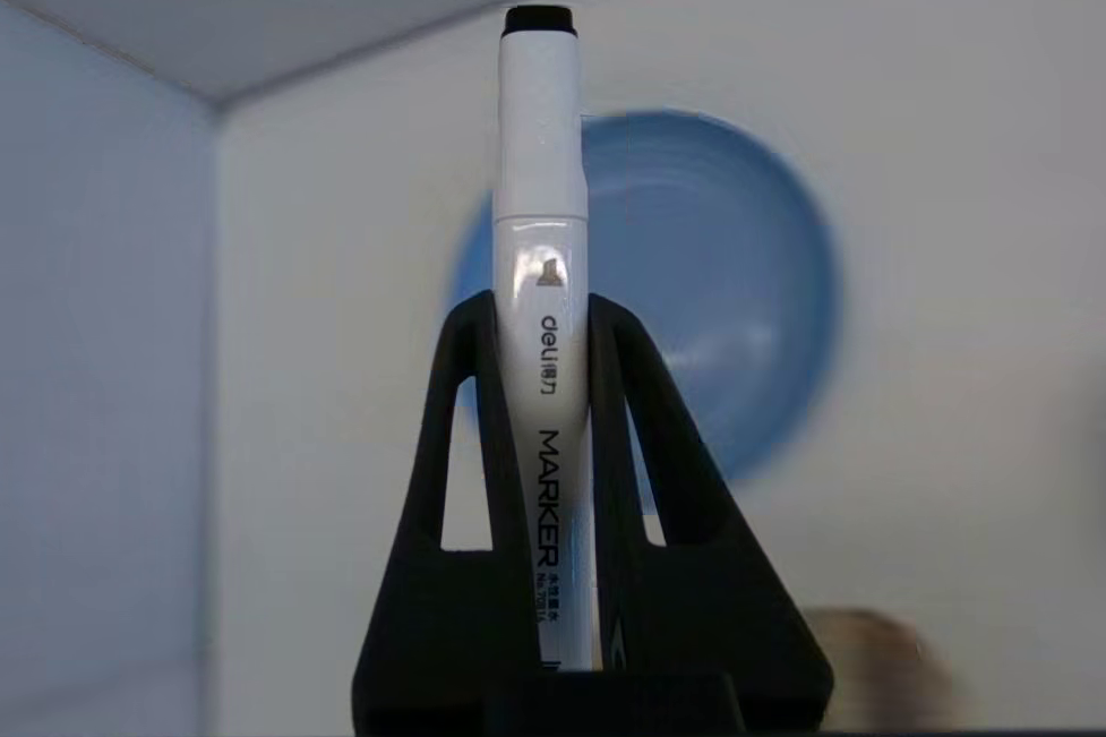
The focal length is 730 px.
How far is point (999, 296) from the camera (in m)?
0.313
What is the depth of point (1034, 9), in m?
0.323
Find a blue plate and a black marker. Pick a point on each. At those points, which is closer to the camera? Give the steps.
Blue plate: pixel (718, 274), depth ~ 36.7 cm
Black marker: pixel (541, 274), depth ~ 11.3 cm
Compare the depths: 11.3 < 36.7
Answer: black marker
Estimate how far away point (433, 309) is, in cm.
45.1
